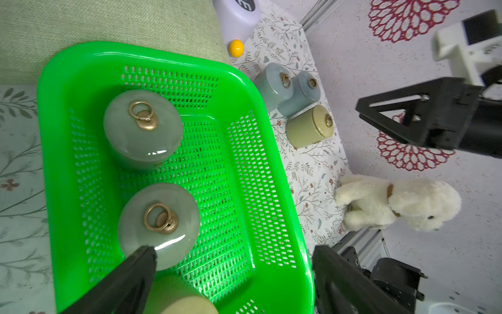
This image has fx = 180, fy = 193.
Q1. Please report the distance between the lens and the tea canister at (142, 121). I need it in m.
A1. From the viewpoint of this photo, the tea canister at (142, 121) is 0.179 m away.

Q2. Could you tell me the side and height adjustment to line the gripper up with the tea canister at (142, 121) in m?
A2. The in-plane displacement between the gripper axis and the tea canister at (142, 121) amounts to 0.099 m left and 0.036 m up.

Q3. Which way and how far, on each of its three axes, should the hand travel to reach the bright green basket at (246, 264) in m?
A3. Expressed in the hand's own frame, the displacement to the bright green basket at (246, 264) is 0.013 m right, 0.209 m down and 0.130 m forward.

